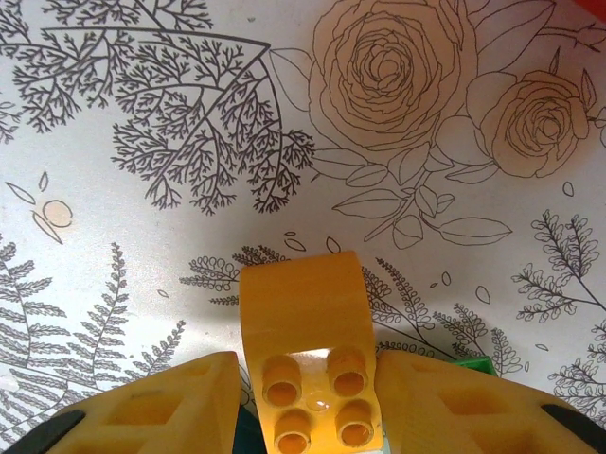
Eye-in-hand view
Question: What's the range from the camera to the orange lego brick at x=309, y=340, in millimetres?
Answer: 90

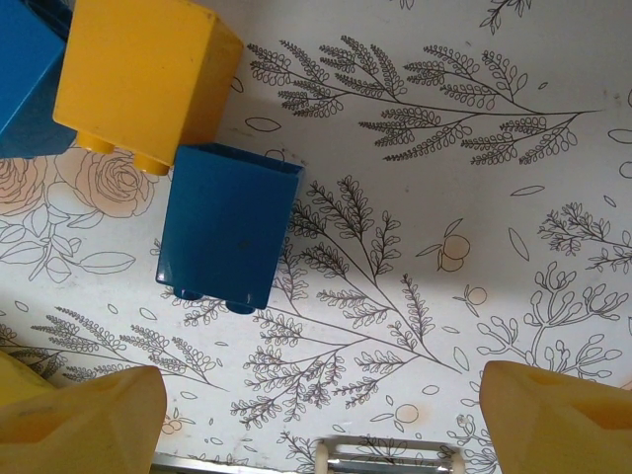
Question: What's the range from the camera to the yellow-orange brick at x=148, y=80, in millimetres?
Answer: 92

